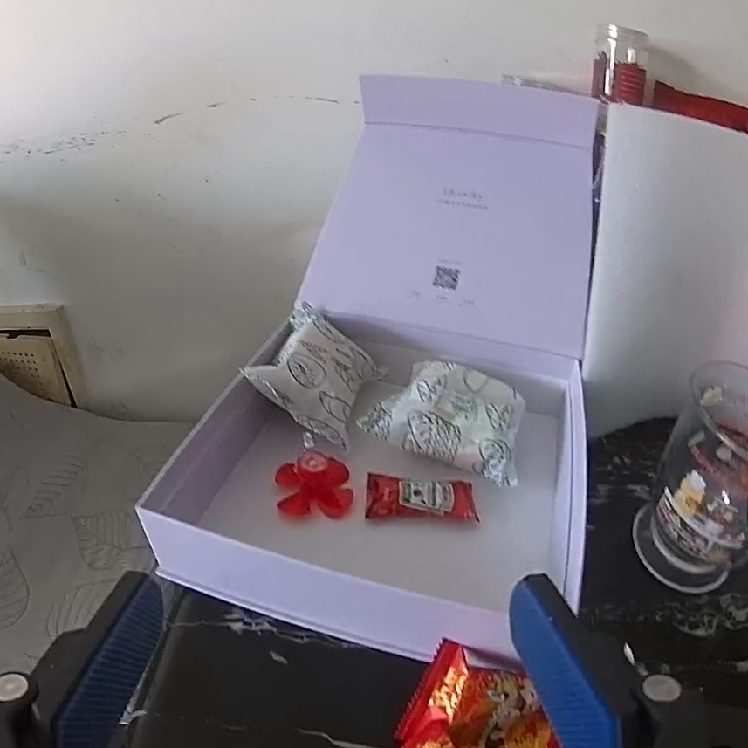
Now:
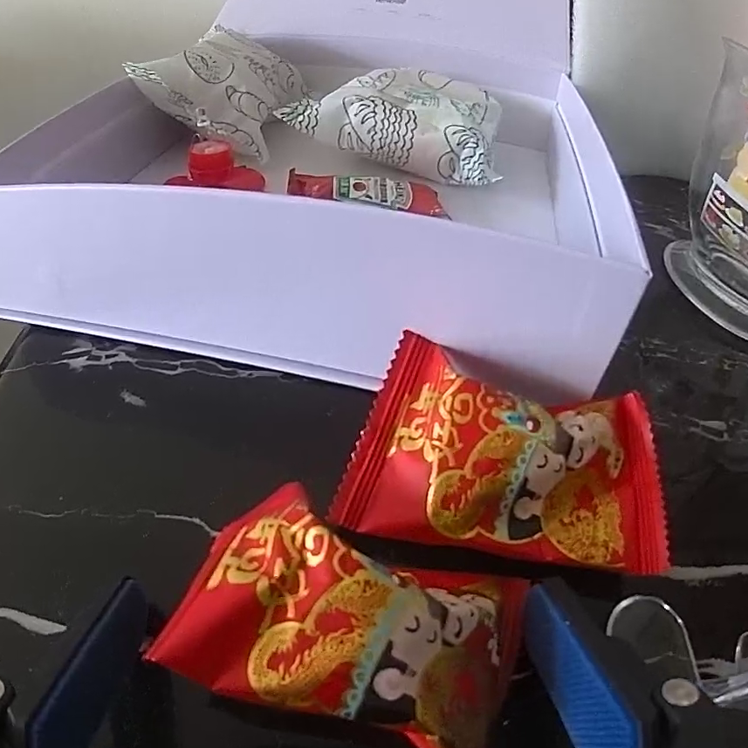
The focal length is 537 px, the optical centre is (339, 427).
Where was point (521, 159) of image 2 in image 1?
[538, 431]
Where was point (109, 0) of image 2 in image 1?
[188, 193]
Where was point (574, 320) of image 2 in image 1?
hidden
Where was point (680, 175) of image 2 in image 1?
[666, 422]
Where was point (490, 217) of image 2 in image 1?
[506, 512]
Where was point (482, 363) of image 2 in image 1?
[487, 654]
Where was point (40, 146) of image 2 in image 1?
[189, 454]
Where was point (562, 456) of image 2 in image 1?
[518, 710]
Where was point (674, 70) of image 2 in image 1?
[667, 344]
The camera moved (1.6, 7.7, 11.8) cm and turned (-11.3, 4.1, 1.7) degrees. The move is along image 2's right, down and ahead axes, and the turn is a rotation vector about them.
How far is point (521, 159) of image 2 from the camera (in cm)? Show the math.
Match in image 1: (538, 431)
Lens distortion: too large to triangulate
Depth ≈ 26.8 cm
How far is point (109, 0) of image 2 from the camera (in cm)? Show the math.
Match in image 1: (188, 193)
Lens distortion: too large to triangulate
Depth ≈ 42.9 cm
